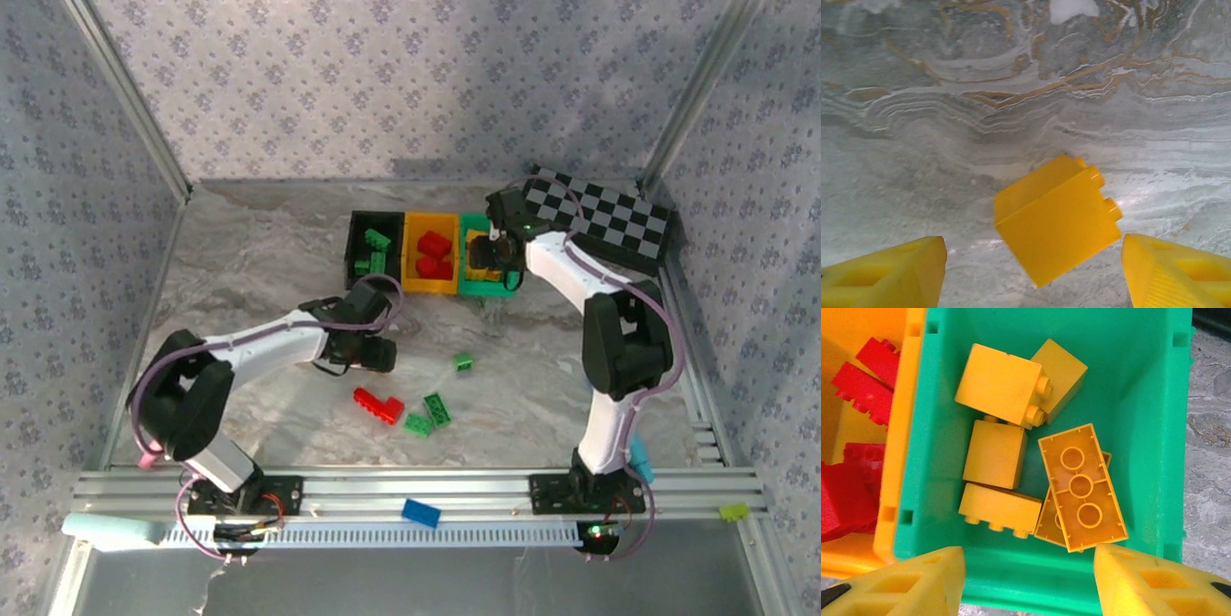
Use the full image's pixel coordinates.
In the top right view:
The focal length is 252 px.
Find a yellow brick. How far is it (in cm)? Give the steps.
Location: (1057, 218)
Edges: (1009, 247), (1099, 190)
Span in the image = sqrt((1099 - 1009)^2 + (247 - 190)^2) = 107 px
True span ≈ 3.8 cm
Distance = focal length * true span / span in the image = 252 * 3.8 / 107 = 8.9 cm
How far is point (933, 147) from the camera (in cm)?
11.1
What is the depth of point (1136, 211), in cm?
12.9
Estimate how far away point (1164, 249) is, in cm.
7.5
